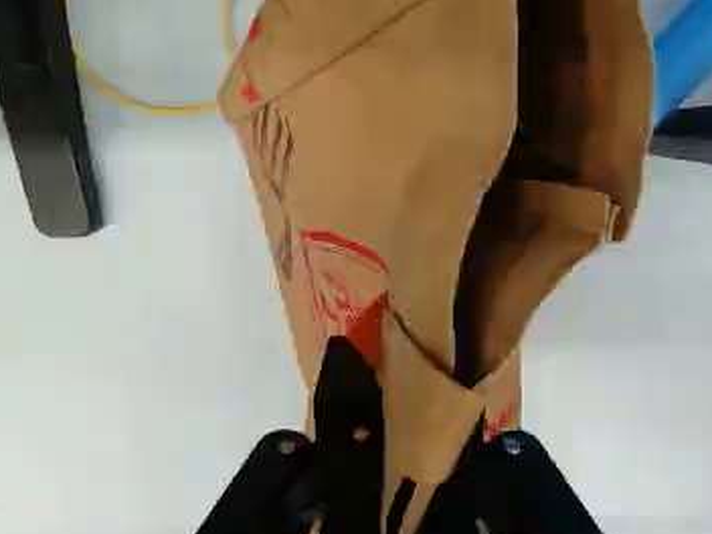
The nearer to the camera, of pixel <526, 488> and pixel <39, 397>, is pixel <526, 488>.
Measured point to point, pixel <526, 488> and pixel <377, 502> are 1.4 inches apart.
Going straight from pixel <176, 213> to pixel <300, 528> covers 20.7 inches.
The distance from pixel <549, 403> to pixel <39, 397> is 26.6 inches.
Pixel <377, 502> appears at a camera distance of 4.4 inches.
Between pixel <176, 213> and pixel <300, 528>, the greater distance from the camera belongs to pixel <176, 213>.
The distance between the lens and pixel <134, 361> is 25.8 inches.
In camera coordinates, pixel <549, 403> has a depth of 24.6 inches.
